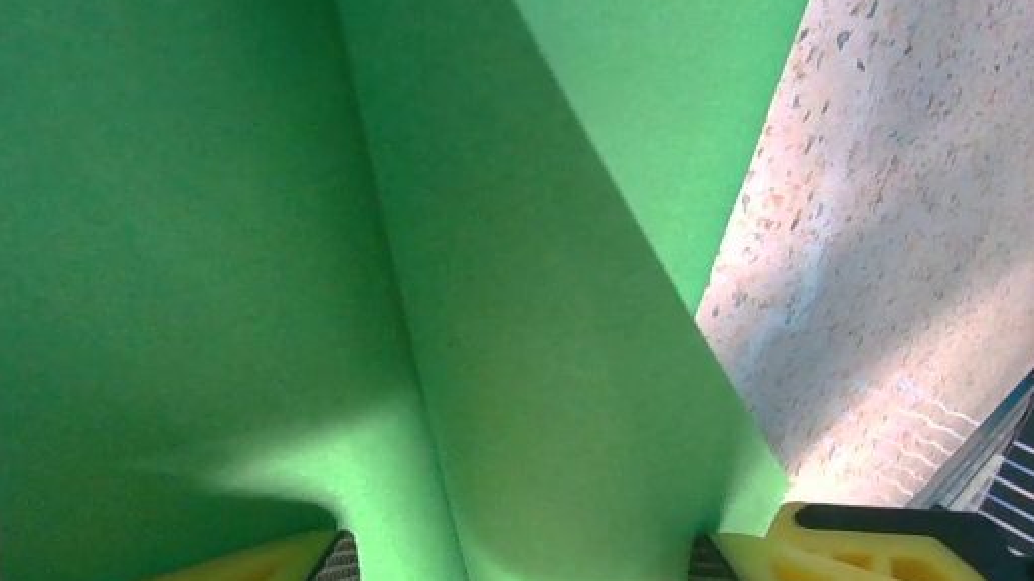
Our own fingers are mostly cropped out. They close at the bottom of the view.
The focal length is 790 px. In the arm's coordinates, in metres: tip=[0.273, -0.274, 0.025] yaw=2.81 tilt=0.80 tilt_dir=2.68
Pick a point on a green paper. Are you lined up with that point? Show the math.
Green paper: at (485, 93)
Going straight down, the gripper lands at: (463, 521)
Offset right in the picture ≈ 0.006 m
Offset up in the picture ≈ 0.054 m
Picture right, in the arm's axes = (cos(yaw), sin(yaw)) = (cos(2.81), sin(2.81)) = (-0.946, 0.326)
Picture up, in the arm's axes = (-sin(yaw), cos(yaw)) = (-0.326, -0.946)
Move = offset right × picture right + offset up × picture up = 0.006 × (-0.946, 0.326) + 0.054 × (-0.326, -0.946) = (-0.023, -0.049) m
Target = tip + move = (0.273, -0.274) + (-0.023, -0.049) = (0.250, -0.323) m
Distance to move = √((-0.023)² + (-0.049)²) = 0.054 m
Lined up (within 0.02 m)? 0.054 ≥ 0.02, so no
